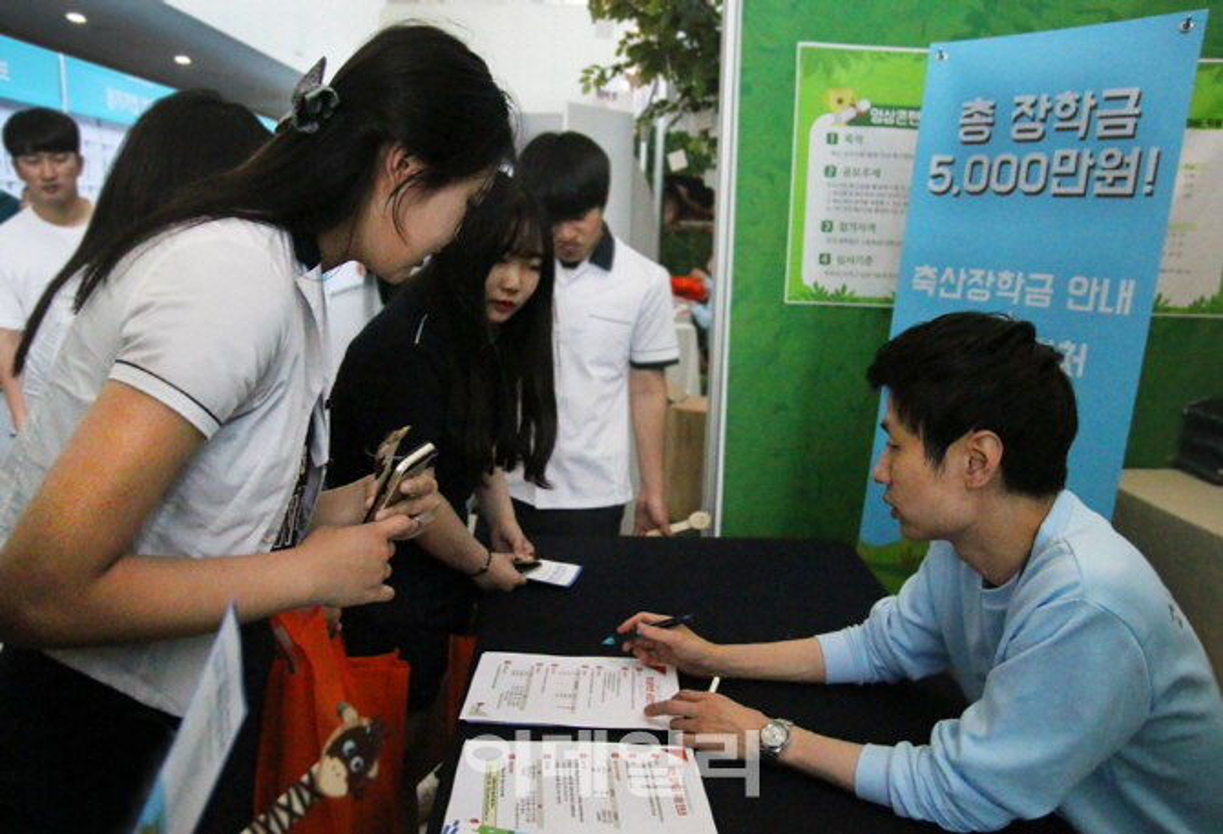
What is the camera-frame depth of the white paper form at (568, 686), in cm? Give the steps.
Edge pixels: (469, 684), (677, 692)
Physical span across the view ≈ 26.7 cm
Span in pixels = √((677 - 469)² + (692 - 684)²) = 208 px
Focal length ≈ 800 px
Distance = focal length × physical span / span in pixels = 800 × 26.7 / 208 = 102.7 cm
